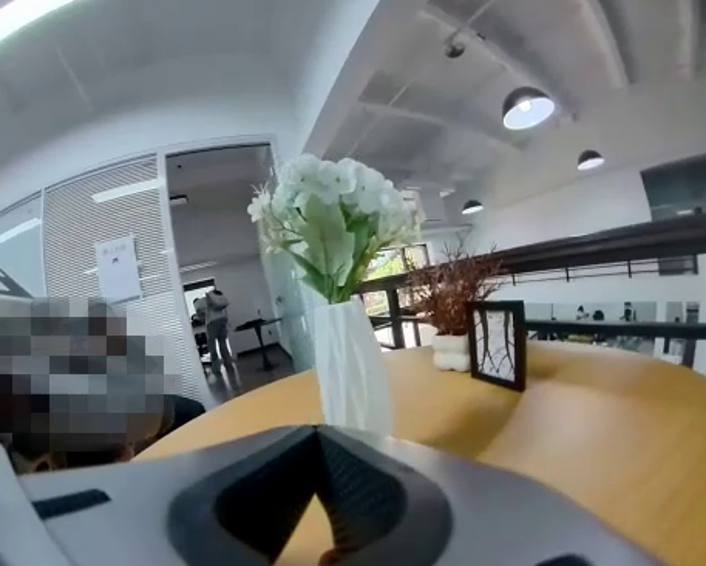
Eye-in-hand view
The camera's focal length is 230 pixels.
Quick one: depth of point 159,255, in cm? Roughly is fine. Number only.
129

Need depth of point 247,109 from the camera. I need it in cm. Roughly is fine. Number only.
170

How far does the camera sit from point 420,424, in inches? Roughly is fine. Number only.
11

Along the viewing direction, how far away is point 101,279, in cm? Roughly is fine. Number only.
108

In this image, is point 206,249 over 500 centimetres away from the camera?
No.

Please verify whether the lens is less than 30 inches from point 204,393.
No.

